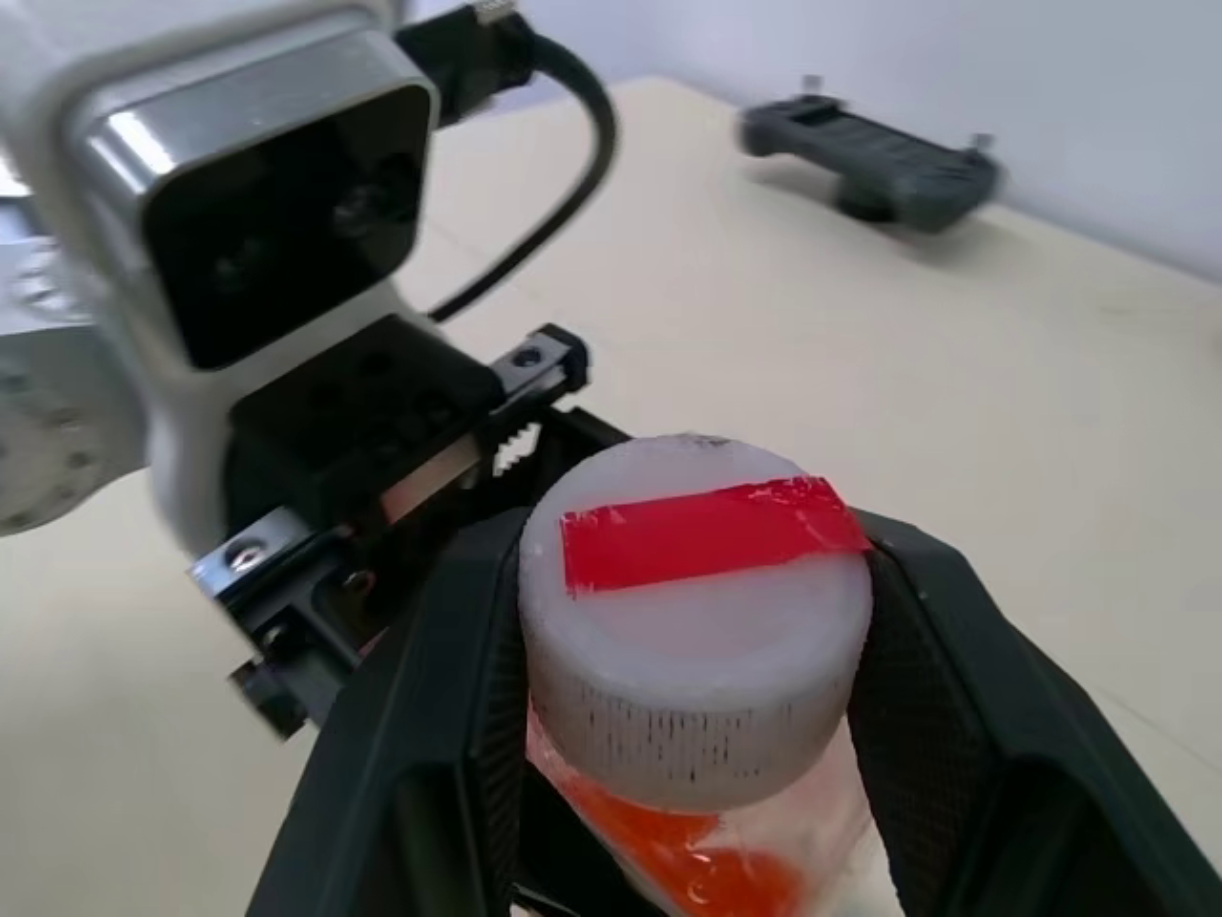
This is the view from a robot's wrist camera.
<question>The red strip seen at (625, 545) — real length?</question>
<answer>approximately 3.1 centimetres</answer>
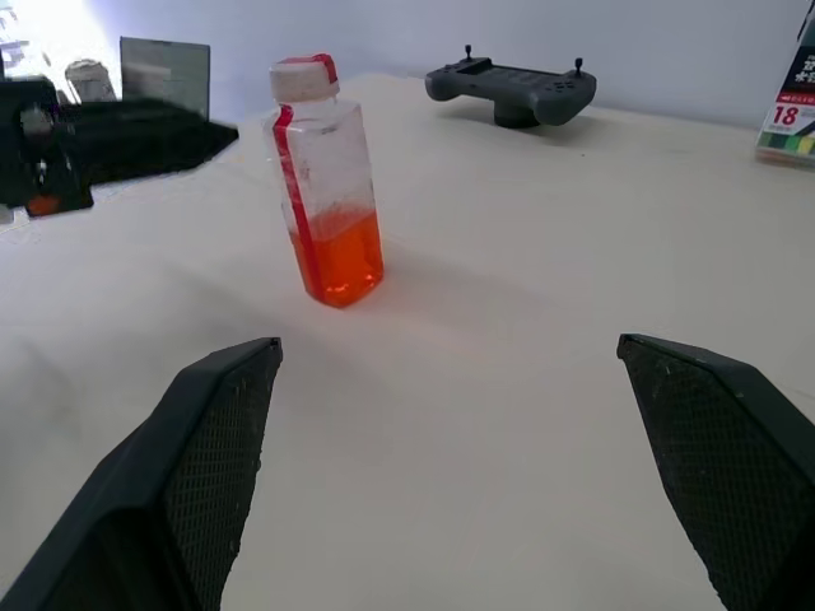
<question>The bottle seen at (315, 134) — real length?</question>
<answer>approximately 16.2 centimetres</answer>
